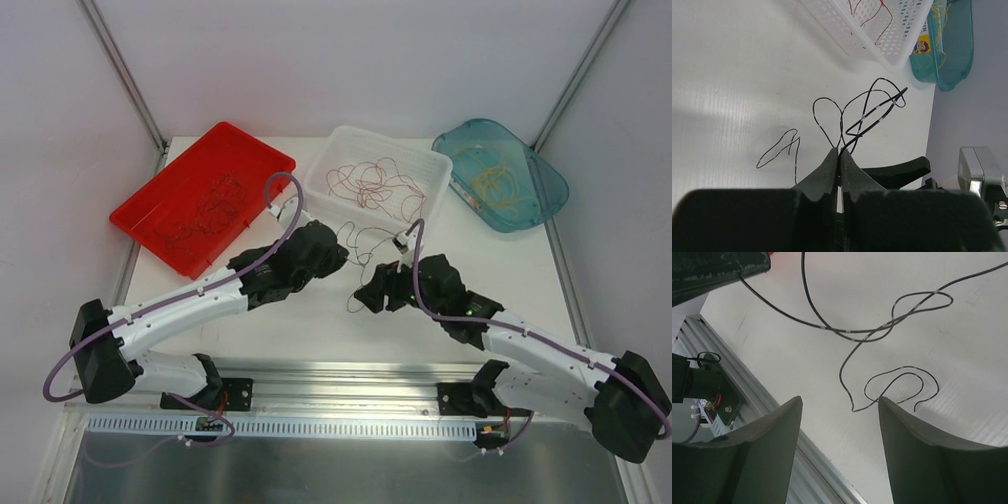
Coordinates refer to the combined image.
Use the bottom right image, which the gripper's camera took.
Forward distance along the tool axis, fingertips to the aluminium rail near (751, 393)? 0.154 m
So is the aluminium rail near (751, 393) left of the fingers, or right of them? left
